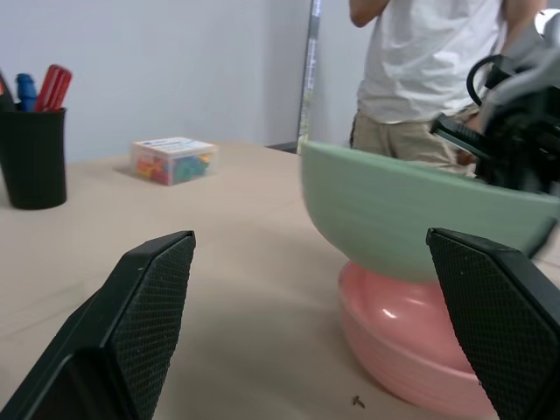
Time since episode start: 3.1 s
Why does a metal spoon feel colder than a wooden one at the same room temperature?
Metal conducts heat away from your skin faster than wood does, so it feels colder.

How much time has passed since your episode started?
3.1 s

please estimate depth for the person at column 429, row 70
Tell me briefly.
Roughly 94.5 centimetres.

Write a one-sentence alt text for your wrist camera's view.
A robot gripper's black fingers reach toward two bowls on a pale table, with a person in a white shirt standing behind.

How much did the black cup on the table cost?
I can't tell its price from a photo.

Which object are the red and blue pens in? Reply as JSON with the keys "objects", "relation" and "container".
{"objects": "red and blue pens", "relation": "in", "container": "black cup"}

